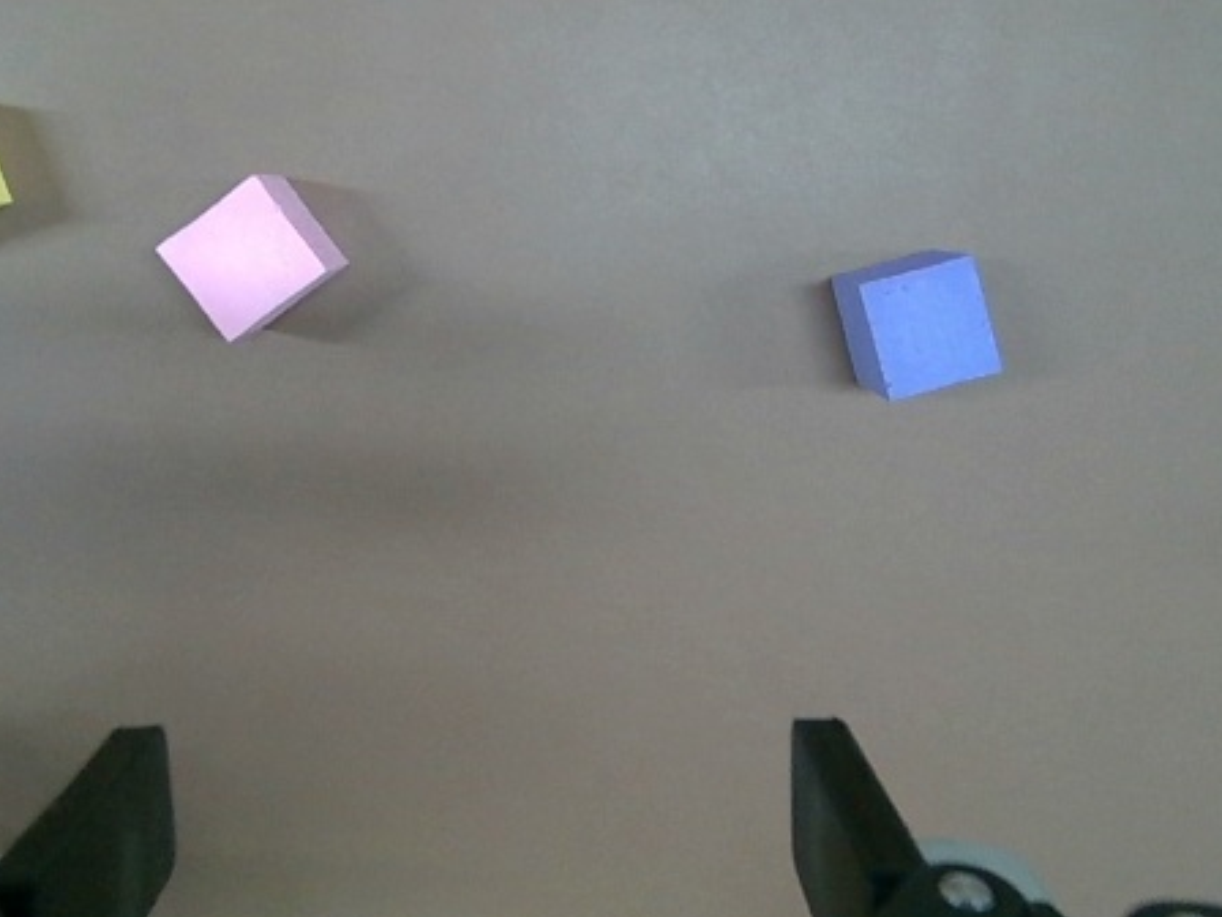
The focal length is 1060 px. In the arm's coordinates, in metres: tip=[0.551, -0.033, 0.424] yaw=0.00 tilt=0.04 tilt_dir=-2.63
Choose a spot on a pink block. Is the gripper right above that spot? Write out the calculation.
Pink block: pixel (255, 252)
Going straight down, the gripper lands at: (556, 353)
Offset right in the picture: about -0.146 m
Offset up in the picture: about 0.060 m
Picture right, in the arm's axes = (cos(yaw), sin(yaw)) = (cos(0.00), sin(0.00)) = (1.000, 0.000)
Picture up, in the arm's axes = (-sin(yaw), cos(yaw)) = (0.000, 1.000)
Move = offset right * picture right + offset up * picture up = -0.146 * (1.000, 0.000) + 0.060 * (0.000, 1.000) = (-0.146, 0.060) m
Target = tip + move = (0.551, -0.033) + (-0.146, 0.060) = (0.405, 0.027) m
Distance to move = sqrt((-0.146)^2 + 0.060^2) = 0.158 m
Lined up (within 0.02 m)? 0.158 >= 0.02, so no
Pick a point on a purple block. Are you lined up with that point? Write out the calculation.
Purple block: pixel (915, 312)
Going straight down, the gripper lands at: (556, 353)
Offset right in the picture: about 0.179 m
Offset up in the picture: about 0.027 m
Picture right, in the arm's axes = (cos(yaw), sin(yaw)) = (cos(0.00), sin(0.00)) = (1.000, 0.000)
Picture up, in the arm's axes = (-sin(yaw), cos(yaw)) = (0.000, 1.000)
Move = offset right * picture right + offset up * picture up = 0.179 * (1.000, 0.000) + 0.027 * (0.000, 1.000) = (0.179, 0.027) m
Target = tip + move = (0.551, -0.033) + (0.179, 0.027) = (0.730, -0.006) m
Distance to move = sqrt(0.179^2 + 0.027^2) = 0.181 m
Lined up (within 0.02 m)? 0.181 >= 0.02, so no
